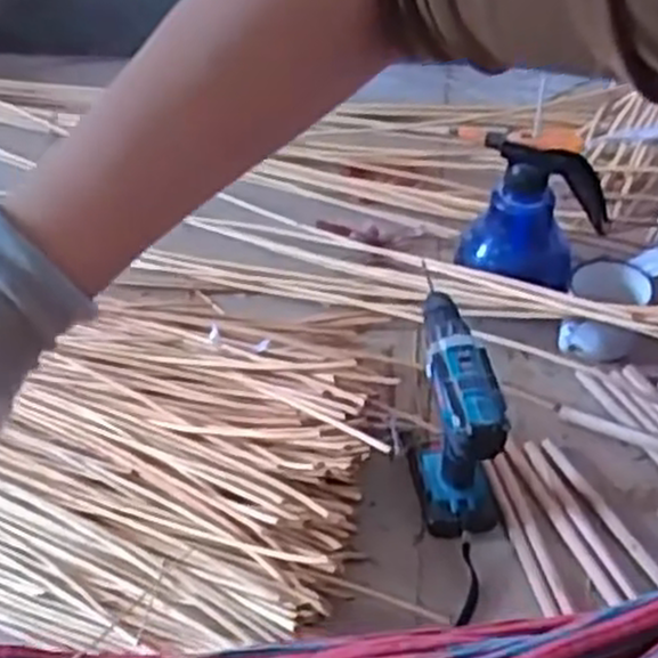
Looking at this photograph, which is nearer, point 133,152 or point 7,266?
point 7,266

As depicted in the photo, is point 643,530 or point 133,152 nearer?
point 133,152

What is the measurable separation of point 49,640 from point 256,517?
0.24 meters

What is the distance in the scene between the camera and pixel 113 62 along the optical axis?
5.246 ft

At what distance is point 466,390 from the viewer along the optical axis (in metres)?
0.83

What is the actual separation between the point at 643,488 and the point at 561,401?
14.0cm

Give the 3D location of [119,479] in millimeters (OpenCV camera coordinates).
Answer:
(-224, 159, 903)

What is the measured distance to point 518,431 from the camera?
1045mm

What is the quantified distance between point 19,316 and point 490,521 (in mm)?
718

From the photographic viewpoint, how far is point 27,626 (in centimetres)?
85.3

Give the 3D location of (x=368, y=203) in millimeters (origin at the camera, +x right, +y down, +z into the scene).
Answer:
(55, -186, 1282)

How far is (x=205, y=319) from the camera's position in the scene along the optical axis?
41.36 inches

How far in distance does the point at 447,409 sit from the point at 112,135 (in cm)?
54.6

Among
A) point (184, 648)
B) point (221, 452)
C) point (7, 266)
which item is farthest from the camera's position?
point (221, 452)

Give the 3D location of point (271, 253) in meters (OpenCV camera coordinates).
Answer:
(-0.081, -0.105, 1.186)

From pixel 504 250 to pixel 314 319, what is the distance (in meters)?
0.25

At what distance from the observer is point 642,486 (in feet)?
3.30

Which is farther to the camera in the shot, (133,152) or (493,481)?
(493,481)

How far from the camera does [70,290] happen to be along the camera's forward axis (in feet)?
1.08

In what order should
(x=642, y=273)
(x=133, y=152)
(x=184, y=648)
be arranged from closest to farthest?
(x=133, y=152)
(x=184, y=648)
(x=642, y=273)

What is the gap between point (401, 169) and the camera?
4.260 feet

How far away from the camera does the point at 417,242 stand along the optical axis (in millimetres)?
1244

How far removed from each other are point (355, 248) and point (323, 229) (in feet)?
0.20
